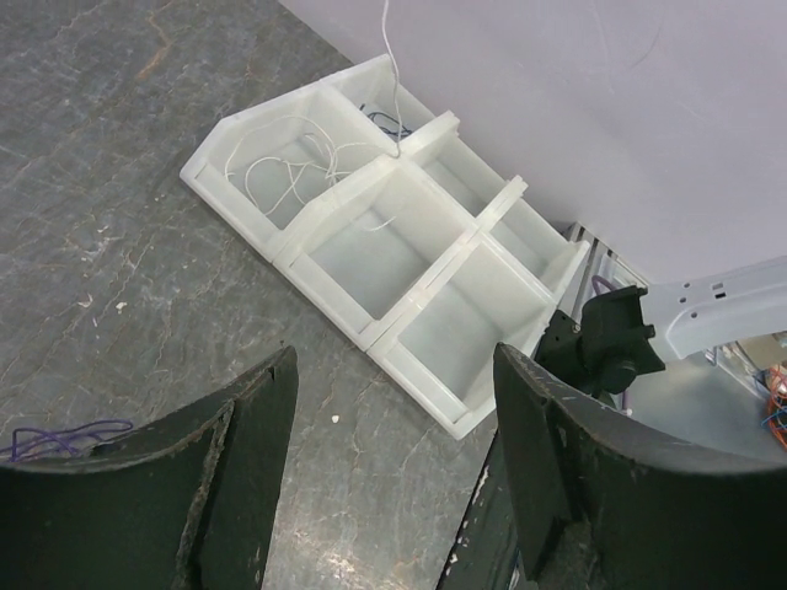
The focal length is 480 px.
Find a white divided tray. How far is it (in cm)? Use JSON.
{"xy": [422, 252], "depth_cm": 57.5}
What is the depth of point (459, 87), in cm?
72.2
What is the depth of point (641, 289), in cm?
47.1
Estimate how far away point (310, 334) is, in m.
0.46
